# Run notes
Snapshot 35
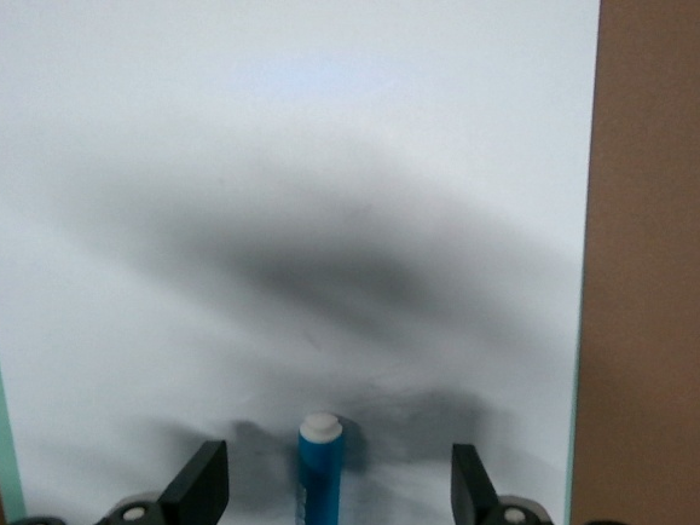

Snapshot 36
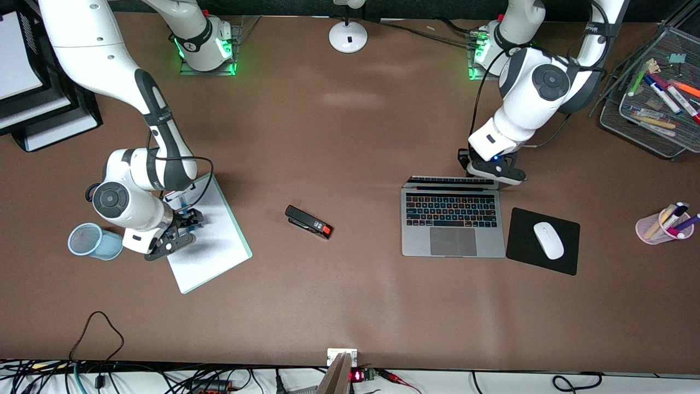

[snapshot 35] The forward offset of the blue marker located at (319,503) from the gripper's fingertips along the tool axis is 0.006 meters.
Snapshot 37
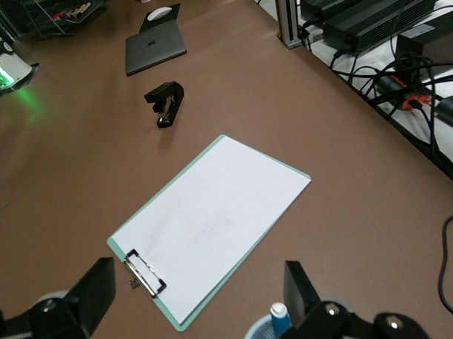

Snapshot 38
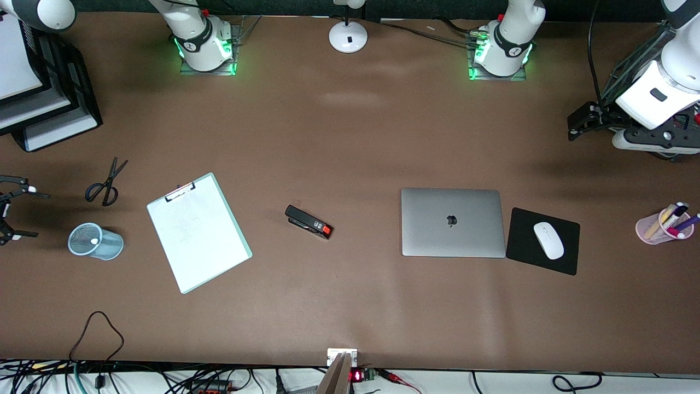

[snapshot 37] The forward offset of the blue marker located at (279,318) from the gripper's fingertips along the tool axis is 0.086 meters.
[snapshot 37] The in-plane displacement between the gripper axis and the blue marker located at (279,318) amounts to 0.065 meters to the right and 0.094 meters down.
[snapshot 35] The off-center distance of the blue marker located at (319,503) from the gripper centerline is 0.009 meters to the left.
